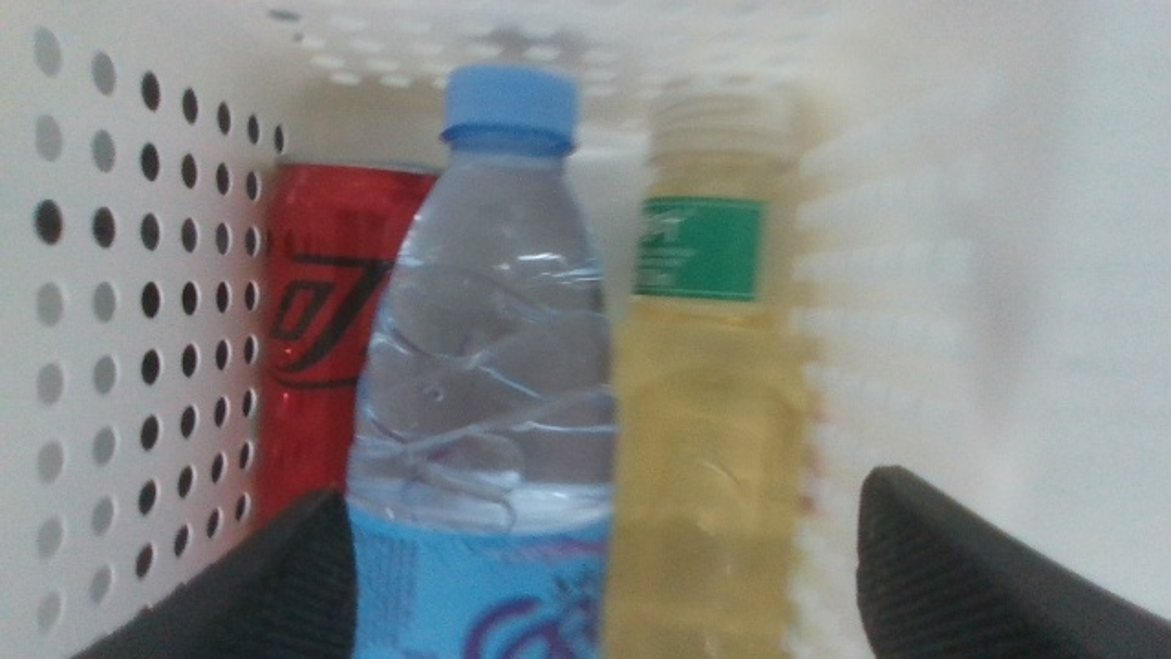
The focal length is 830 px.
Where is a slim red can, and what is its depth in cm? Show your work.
Location: (315, 330)
Edges: (256, 510), (361, 167)
Apparent span = √((361 − 256)² + (510 − 167)²) = 359 px
True span ≈ 10.8 cm
Distance = focal length × true span ÷ apparent span = 830 × 10.8 ÷ 359 = 25.0 cm
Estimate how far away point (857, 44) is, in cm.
20.9
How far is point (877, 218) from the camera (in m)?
0.216
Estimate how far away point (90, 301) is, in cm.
16.9
